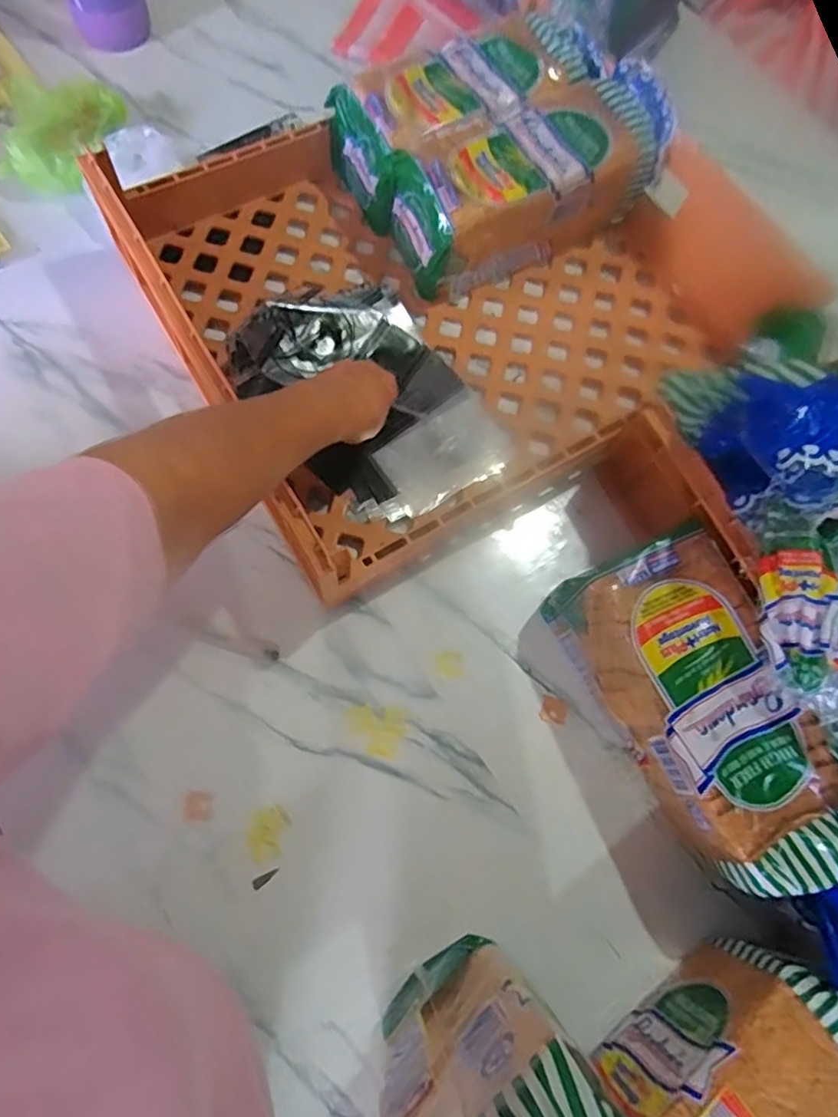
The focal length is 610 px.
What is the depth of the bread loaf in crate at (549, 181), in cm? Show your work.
Endpoints: (391, 239), (674, 120)
Real size ~ 33.7 cm
Size in pixels = sqrt((674 - 391)**2 + (239 - 120)**2) = 307 px
Distance from the camera = focal length * real size / size in pixels = 610 * 33.7 / 307 = 67.0 cm
